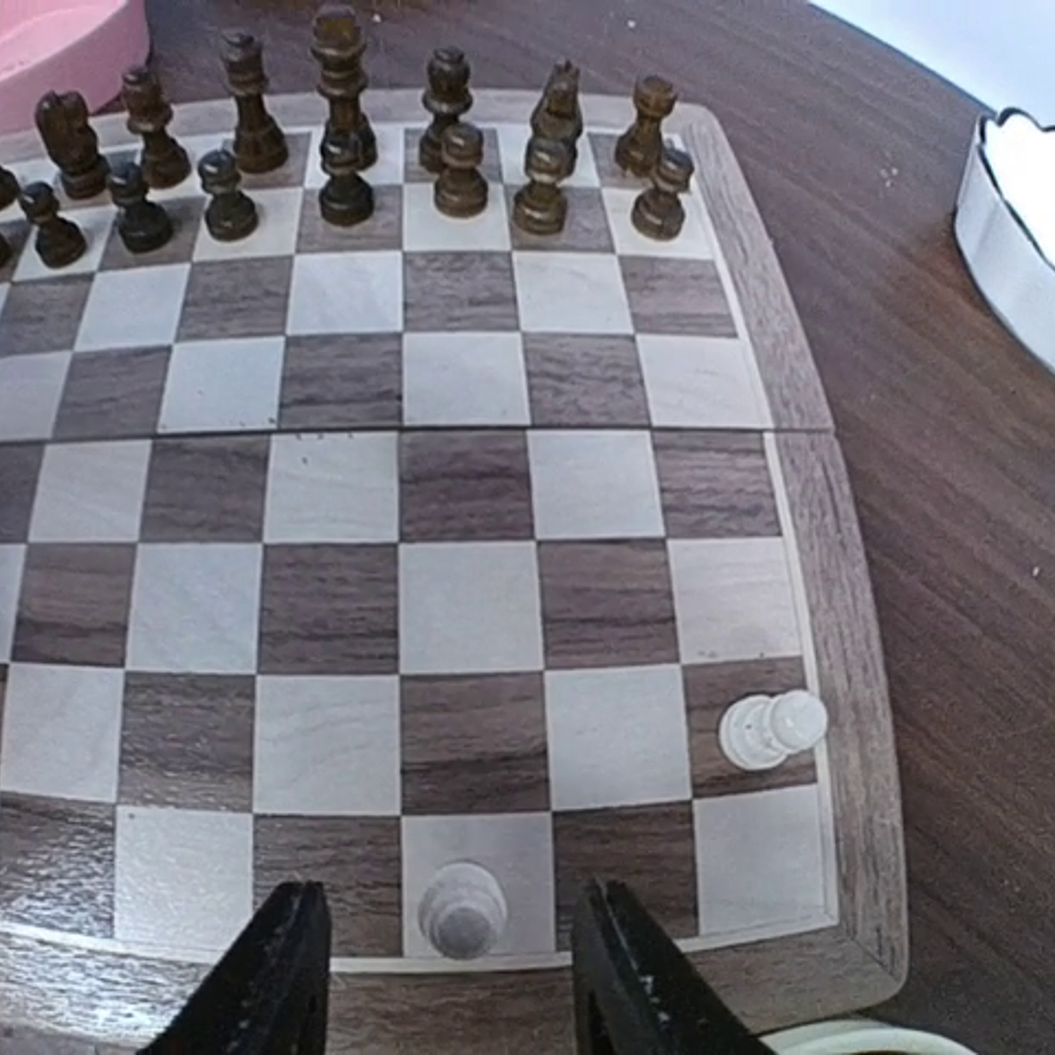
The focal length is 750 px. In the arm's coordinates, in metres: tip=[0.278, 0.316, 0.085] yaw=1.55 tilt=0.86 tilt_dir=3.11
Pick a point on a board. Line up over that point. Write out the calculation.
Board: pixel (357, 559)
Where the gripper would land: (450, 912)
Error right in the image ~ -0.020 m
Error up in the image ~ 0.073 m
Image right, in the arm's axes = (cos(yaw), sin(yaw)) = (cos(1.55), sin(1.55)) = (0.021, 1.000)
Image up, in the arm's axes = (-sin(yaw), cos(yaw)) = (-1.000, 0.021)
Move = error right * image right + error up * image up = -0.020 * (0.021, 1.000) + 0.073 * (-1.000, 0.021) = (-0.073, -0.018) m
Target = tip + move = (0.278, 0.316) + (-0.073, -0.018) = (0.205, 0.298) m
Distance to move = sqrt((-0.073)**2 + (-0.018)**2) = 0.075 m
Lined up before the move (within 0.02 m)? 0.075 >= 0.02, so no
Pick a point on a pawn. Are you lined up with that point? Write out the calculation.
Pawn: pixel (460, 187)
Where the gripper would land: (450, 912)
Error right in the image ~ 0.007 m
Error up in the image ~ 0.181 m
Image right, in the arm's axes = (cos(yaw), sin(yaw)) = (cos(1.55), sin(1.55)) = (0.021, 1.000)
Image up, in the arm's axes = (-sin(yaw), cos(yaw)) = (-1.000, 0.021)
Move = error right * image right + error up * image up = 0.007 * (0.021, 1.000) + 0.181 * (-1.000, 0.021) = (-0.181, 0.011) m
Target = tip + move = (0.278, 0.316) + (-0.181, 0.011) = (0.097, 0.327) m
Distance to move = sqrt((-0.181)**2 + 0.011**2) = 0.181 m
Lined up (within 0.02 m)? 0.181 >= 0.02, so no
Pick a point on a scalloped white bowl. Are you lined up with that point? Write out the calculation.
Scalloped white bowl: pixel (1040, 207)
Where the gripper would land: (450, 912)
Error right in the image ~ 0.281 m
Error up in the image ~ 0.242 m
Image right, in the arm's axes = (cos(yaw), sin(yaw)) = (cos(1.55), sin(1.55)) = (0.021, 1.000)
Image up, in the arm's axes = (-sin(yaw), cos(yaw)) = (-1.000, 0.021)
Move = error right * image right + error up * image up = 0.281 * (0.021, 1.000) + 0.242 * (-1.000, 0.021) = (-0.236, 0.286) m
Target = tip + move = (0.278, 0.316) + (-0.236, 0.286) = (0.042, 0.602) m
Distance to move = sqrt((-0.236)**2 + 0.286**2) = 0.371 m
Lined up (within 0.02 m)? 0.371 >= 0.02, so no
